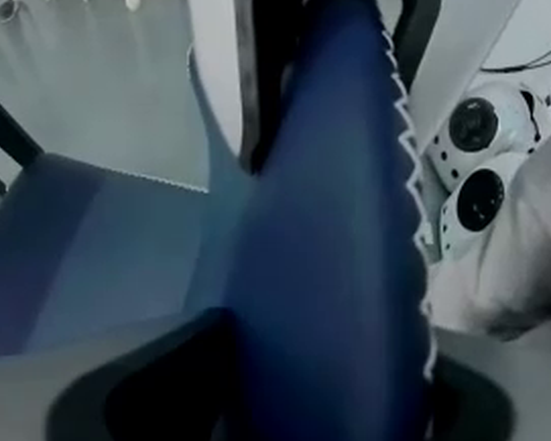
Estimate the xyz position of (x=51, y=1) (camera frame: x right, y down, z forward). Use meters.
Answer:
(-1.415, -1.290, 1.338)

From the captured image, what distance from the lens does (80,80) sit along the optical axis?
1.123m

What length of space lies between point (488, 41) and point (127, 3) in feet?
6.299

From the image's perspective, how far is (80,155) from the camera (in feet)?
3.288

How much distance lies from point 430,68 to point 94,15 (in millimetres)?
1929

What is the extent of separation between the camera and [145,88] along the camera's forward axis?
113.2 centimetres

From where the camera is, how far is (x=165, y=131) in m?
1.068

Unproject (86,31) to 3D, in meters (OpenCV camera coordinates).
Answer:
(-0.997, -0.938, 1.245)

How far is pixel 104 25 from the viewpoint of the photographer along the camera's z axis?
1.273 metres

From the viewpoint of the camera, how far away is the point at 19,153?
0.481 metres

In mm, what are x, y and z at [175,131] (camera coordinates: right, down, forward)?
(-373, -324, 1071)

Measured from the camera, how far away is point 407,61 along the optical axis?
0.282 ft

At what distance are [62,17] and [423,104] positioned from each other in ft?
6.703

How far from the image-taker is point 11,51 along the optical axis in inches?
45.53

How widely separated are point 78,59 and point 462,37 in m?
1.623

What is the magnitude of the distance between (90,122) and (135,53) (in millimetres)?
427

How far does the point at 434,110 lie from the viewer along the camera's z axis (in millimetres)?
94
